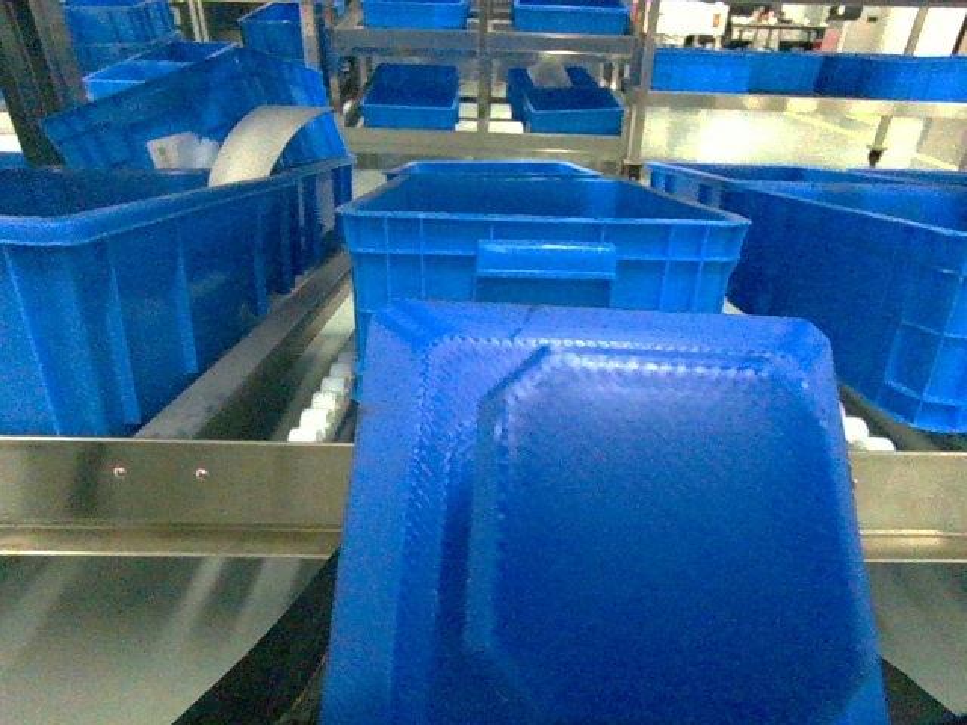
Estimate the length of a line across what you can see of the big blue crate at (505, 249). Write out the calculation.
Actual span ≈ 30.2 cm
Edges: (354, 266), (747, 222)
Apparent span = sqrt((747 - 354)^2 + (266 - 222)^2) = 395 px
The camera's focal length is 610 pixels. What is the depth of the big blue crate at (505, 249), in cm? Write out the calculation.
Depth = focal length * actual span / apparent span = 610 * 30.2 / 395 = 46.6 cm
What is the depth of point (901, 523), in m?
0.46
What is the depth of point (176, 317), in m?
0.51
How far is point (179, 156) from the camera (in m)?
0.85
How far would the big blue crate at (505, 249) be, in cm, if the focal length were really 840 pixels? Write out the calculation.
Depth = focal length * actual span / apparent span = 840 * 30.2 / 395 = 64.2 cm
